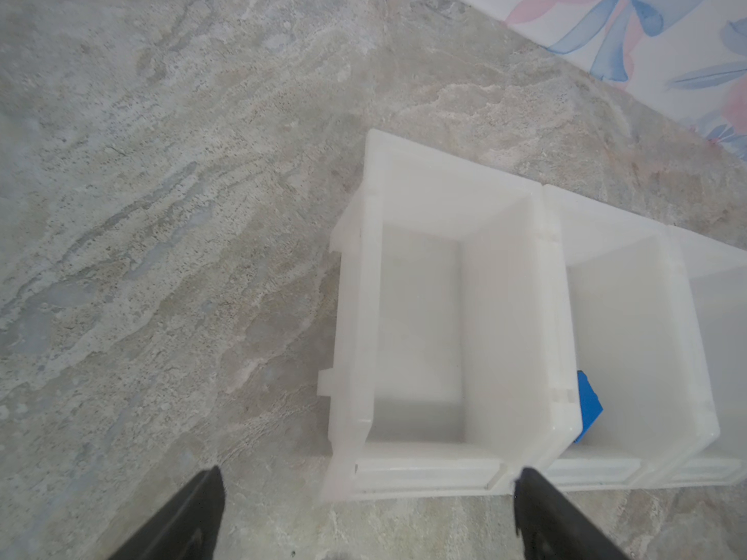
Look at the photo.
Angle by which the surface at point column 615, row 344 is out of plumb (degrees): 2
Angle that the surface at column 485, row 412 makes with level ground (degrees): 90
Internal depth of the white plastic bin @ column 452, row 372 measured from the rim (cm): 7.7
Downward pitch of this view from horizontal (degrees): 63
